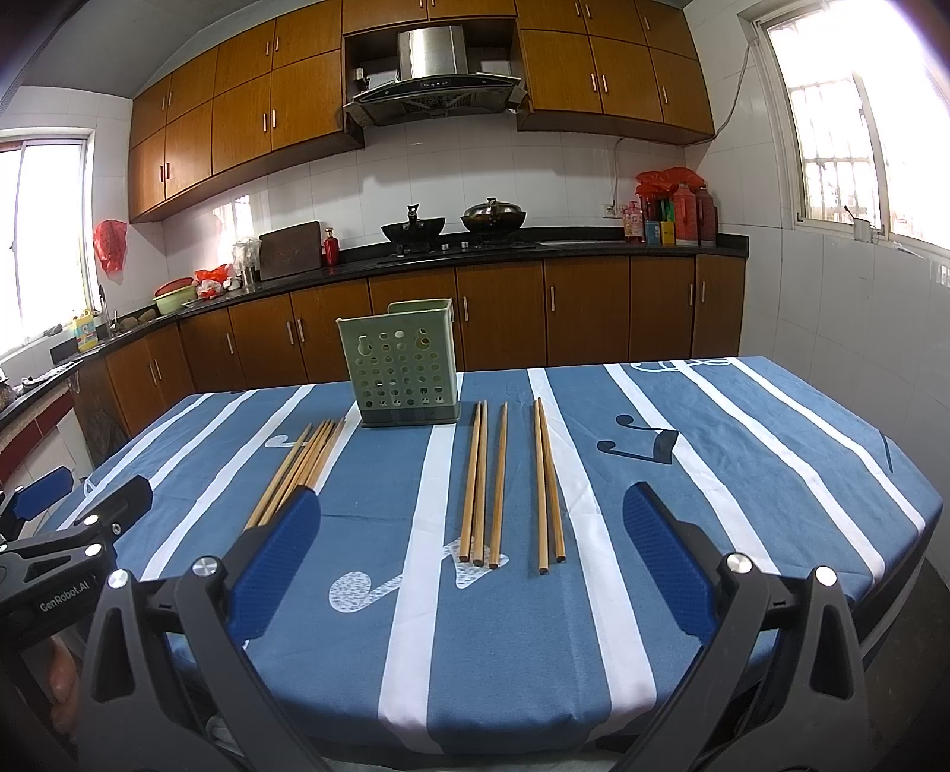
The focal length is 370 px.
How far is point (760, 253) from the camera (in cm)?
134.9
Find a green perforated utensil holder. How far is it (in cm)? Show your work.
Position in the image: (401, 355)
Endpoints: (348, 368), (455, 359)
Apparent size = sqrt((455 - 348)^2 + (368 - 359)^2) = 107 px
Physical size: about 13.1 cm
Depth = focal length * physical size / apparent size = 370 * 13.1 / 107 = 45.3 cm
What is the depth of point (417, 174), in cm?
179.9
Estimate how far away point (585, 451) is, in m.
0.370
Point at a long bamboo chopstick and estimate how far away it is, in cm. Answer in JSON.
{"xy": [503, 432], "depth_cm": 41.0}
